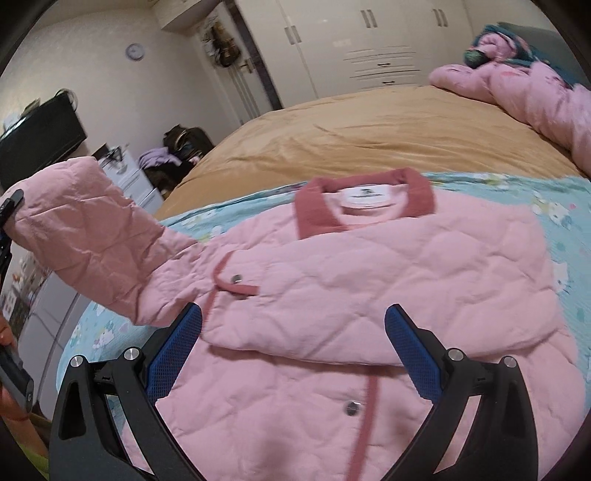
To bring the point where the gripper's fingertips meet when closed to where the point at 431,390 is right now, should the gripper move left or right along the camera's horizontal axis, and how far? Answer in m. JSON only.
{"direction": "right", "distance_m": 0.048}

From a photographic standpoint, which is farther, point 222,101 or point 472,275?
point 222,101

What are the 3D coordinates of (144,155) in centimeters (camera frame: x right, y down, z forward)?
(-117.4, -68.5, 140.4)

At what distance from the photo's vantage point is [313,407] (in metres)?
0.17

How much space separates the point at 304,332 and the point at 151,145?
2.28 meters

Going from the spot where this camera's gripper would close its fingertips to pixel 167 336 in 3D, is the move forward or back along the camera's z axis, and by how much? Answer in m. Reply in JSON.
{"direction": "back", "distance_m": 0.050}

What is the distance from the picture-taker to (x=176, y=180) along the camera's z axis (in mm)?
1471

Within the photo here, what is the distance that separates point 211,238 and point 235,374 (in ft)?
1.05

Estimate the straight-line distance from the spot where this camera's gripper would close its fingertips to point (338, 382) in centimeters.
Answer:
11.8

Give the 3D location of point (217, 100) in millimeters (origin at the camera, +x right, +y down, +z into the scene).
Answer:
(-1090, -2039, 2647)

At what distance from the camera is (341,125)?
75.3cm

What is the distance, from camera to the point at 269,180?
1.895ft

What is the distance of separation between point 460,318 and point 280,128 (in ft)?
3.54

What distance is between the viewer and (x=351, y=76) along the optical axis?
182.0cm

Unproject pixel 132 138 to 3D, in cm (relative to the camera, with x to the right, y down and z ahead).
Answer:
(-144.6, -94.3, 149.6)

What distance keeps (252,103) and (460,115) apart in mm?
2680

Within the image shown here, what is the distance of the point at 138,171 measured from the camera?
1.28 metres

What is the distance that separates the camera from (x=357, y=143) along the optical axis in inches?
22.84

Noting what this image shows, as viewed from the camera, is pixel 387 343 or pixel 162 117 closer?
pixel 387 343

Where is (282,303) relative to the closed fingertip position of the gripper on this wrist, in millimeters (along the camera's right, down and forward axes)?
(-13, 27, 103)

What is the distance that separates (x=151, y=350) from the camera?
0.07 metres

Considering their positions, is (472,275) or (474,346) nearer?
(474,346)

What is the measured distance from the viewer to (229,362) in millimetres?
233

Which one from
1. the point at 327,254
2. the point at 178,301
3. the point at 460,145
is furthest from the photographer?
the point at 460,145

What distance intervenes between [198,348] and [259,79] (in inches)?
110.93

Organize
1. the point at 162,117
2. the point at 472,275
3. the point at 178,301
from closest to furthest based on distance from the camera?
the point at 472,275 → the point at 178,301 → the point at 162,117

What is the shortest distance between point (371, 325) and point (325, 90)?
8.193ft
